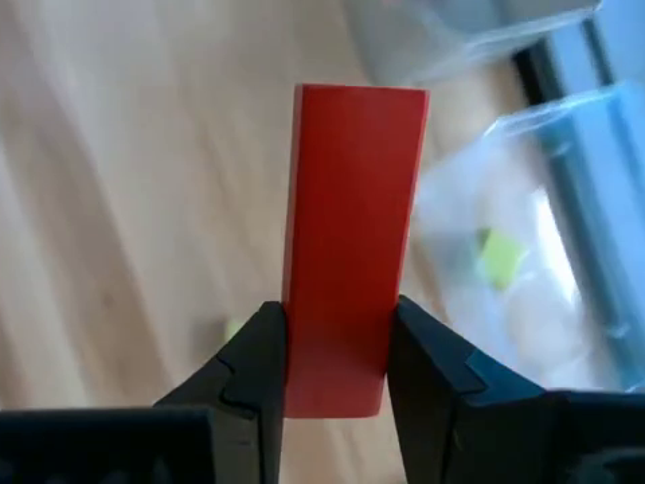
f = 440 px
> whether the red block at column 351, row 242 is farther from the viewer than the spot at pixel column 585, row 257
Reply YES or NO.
NO
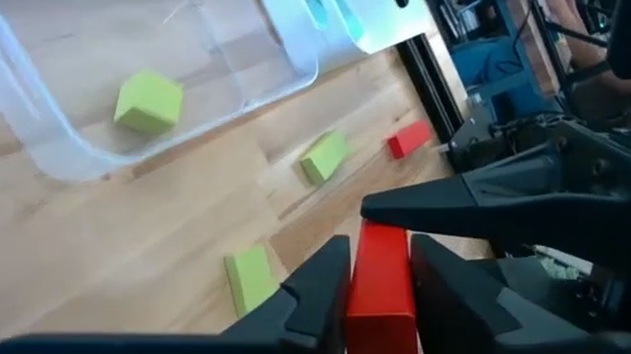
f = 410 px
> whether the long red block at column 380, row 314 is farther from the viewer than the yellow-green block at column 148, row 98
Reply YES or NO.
NO
